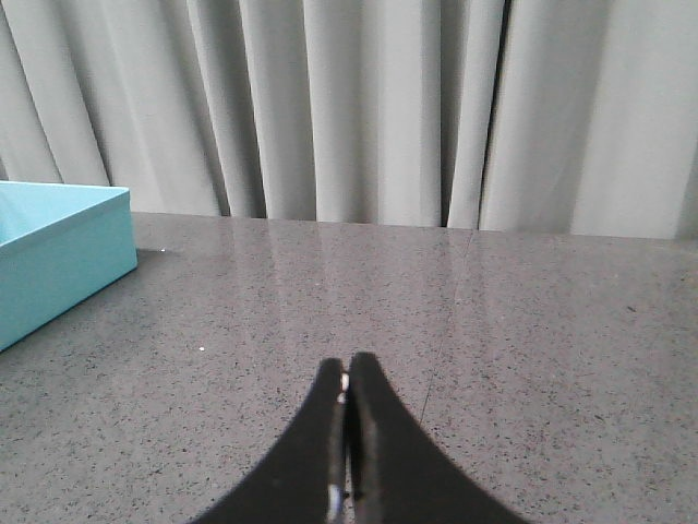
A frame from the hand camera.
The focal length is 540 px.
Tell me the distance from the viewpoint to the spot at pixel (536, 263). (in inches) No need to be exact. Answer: 25 in
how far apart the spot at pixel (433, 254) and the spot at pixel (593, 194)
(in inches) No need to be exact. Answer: 9 in
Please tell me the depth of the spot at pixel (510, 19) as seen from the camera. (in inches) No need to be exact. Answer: 25 in
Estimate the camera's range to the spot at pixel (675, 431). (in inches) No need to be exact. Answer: 15 in
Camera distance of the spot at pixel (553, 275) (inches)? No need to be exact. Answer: 23 in
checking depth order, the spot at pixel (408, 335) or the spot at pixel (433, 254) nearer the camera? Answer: the spot at pixel (408, 335)
